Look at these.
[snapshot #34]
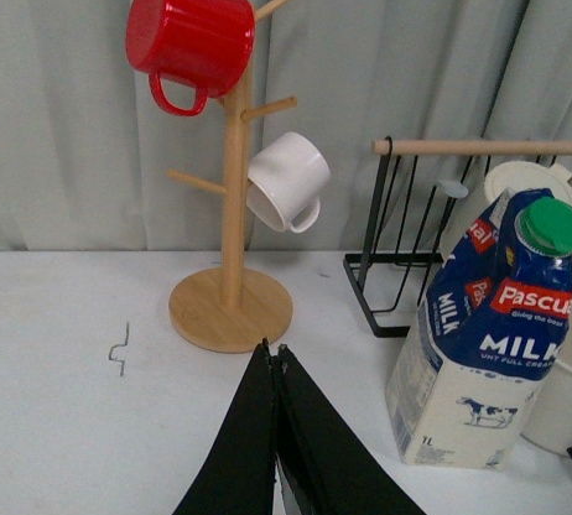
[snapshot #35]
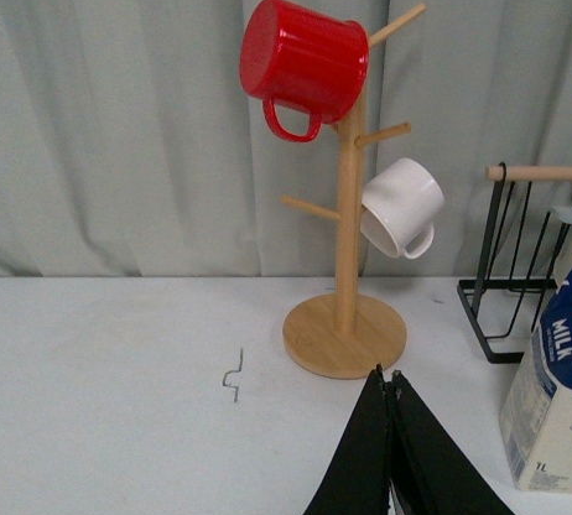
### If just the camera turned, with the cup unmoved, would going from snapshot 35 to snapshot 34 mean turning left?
no

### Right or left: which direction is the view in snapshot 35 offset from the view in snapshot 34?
left

